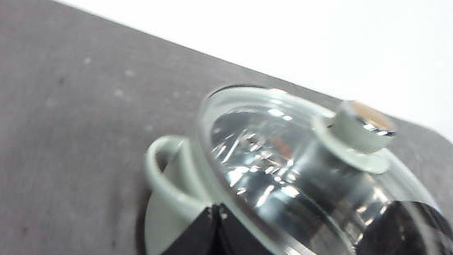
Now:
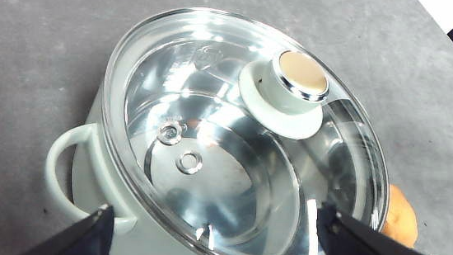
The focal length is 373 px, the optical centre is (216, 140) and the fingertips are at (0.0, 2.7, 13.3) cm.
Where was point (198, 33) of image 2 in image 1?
[270, 109]
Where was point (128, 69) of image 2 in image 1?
[215, 114]
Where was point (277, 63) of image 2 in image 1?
[349, 107]
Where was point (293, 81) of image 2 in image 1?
[364, 119]
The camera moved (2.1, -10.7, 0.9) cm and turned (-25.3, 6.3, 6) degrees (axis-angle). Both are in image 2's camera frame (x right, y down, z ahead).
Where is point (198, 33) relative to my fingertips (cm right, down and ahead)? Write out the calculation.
Match in image 1: (270, 109)
Lens distortion: small
Corrected for the turn = (270, 109) rotated by (25.3, -6.3, -6) degrees = (219, -79)
Shift in y = -79 − 33 = -112 px
Pixels from centre = -79 − 140 = -219 px
Depth = (focal length × move down − pixels from centre × move ahead) / shift = (373 × (-10.7) − (-219) × 0.9) / (-112) = (-3991.1 − (-197.1)) / (-112) = -3794 / (-112) = 33.9 cm
Right of the camera = (x − centre x) × depth / focal length = (198 − 216) × 33.9 / 373 = -1.6 cm
Down from the camera = (y − centre y) × depth / focal length = (33 − 140) × 33.9 / 373 = -9.7 cm
Offset = (right, down, depth) − fingertips = (-1.6, -9.7, 33.9) − (0.0, 2.7, 13.3) = (-1.6, -12.4, 20.6) cm
Between the fingers? no
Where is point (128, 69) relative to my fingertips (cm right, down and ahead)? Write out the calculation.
Match in image 1: (215, 114)
Lens distortion: small
Corrected for the turn = (215, 114) rotated by (25.3, -6.3, -6) degrees = (157, -67)
Shift in y = -67 − 69 = -136 px
Pixels from centre = -67 − 140 = -207 px
Depth = (focal length × move down − pixels from centre × move ahead) / shift = (373 × (-10.7) − (-207) × 0.9) / (-136) = (-3991.1 − (-186.3)) / (-136) = -3804.8 / (-136) = 28.0 cm
Right of the camera = (x − centre x) × depth / focal length = (128 − 216) × 28.0 / 373 = -6.6 cm
Down from the camera = (y − centre y) × depth / focal length = (69 − 140) × 28.0 / 373 = -5.3 cm
Offset = (right, down, depth) − fingertips = (-6.6, -5.3, 28.0) − (0.0, 2.7, 13.3) = (-6.6, -8.0, 14.7) cm
Between the fingers? no
